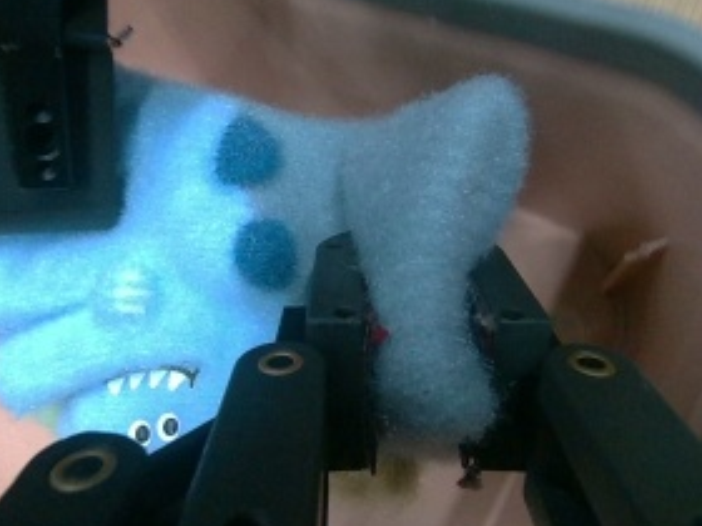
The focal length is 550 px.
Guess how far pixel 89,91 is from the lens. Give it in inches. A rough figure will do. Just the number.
4

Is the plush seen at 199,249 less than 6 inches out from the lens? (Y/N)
Y

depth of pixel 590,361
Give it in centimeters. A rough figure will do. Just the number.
7

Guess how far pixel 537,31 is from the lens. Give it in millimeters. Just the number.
91

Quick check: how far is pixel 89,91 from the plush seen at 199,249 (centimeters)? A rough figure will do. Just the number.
3

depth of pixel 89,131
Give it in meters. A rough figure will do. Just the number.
0.10

